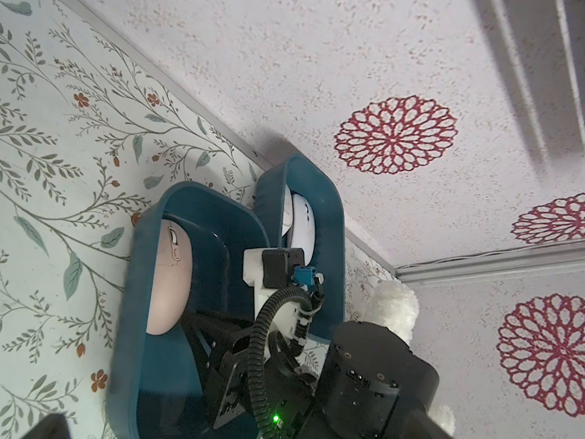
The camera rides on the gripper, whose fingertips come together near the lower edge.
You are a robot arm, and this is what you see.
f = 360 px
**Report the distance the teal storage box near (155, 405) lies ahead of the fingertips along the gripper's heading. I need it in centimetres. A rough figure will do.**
19cm

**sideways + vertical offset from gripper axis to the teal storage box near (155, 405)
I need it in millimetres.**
left 86mm and down 229mm

